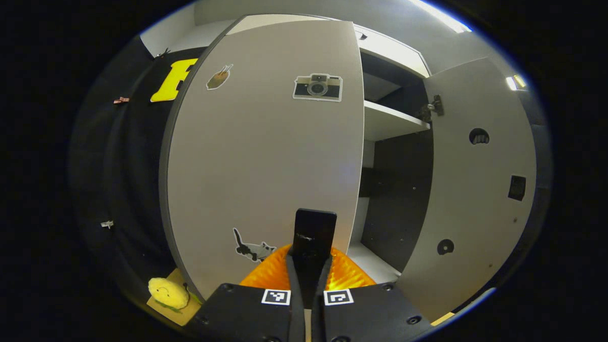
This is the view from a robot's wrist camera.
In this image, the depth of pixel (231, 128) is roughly sixteen centimetres.
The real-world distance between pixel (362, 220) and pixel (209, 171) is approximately fifty-five centimetres.
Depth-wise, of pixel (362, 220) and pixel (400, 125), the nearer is pixel (400, 125).
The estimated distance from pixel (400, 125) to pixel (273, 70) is thirty-one centimetres.
